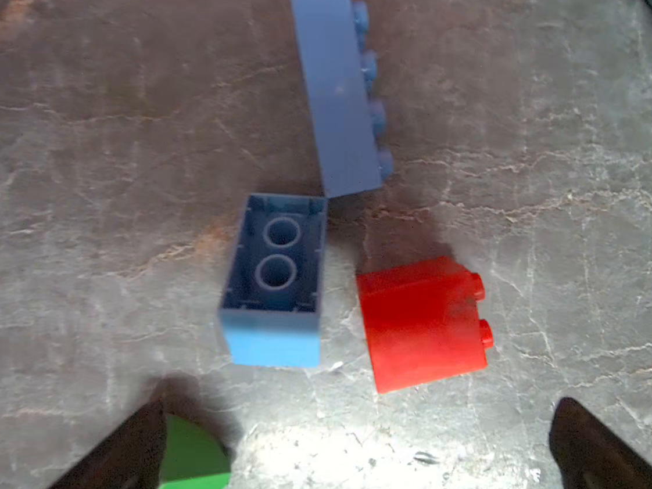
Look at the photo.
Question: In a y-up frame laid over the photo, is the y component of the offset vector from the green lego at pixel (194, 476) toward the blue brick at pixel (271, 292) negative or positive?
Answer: positive

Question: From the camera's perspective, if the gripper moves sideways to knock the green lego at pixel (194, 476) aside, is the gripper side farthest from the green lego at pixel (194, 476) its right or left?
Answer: right

